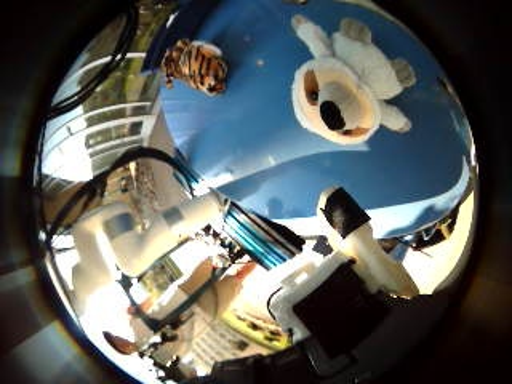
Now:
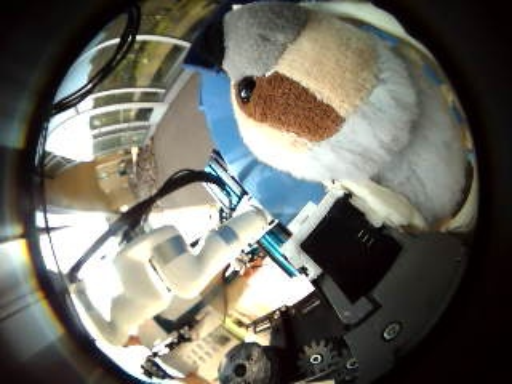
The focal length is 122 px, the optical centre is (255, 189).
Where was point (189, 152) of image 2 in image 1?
hidden
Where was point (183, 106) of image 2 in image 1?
hidden
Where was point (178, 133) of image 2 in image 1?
[168, 142]
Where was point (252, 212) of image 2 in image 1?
[206, 193]
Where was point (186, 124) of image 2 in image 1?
hidden
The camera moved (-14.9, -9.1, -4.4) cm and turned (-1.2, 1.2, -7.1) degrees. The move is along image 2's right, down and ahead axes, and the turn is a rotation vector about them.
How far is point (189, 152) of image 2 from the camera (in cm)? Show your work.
Match in image 1: hidden, so can't triangulate
Depth by eye ≈ 182.0 cm
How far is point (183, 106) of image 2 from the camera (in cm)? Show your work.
Match in image 1: hidden, so can't triangulate
Depth by eye ≈ 165.3 cm
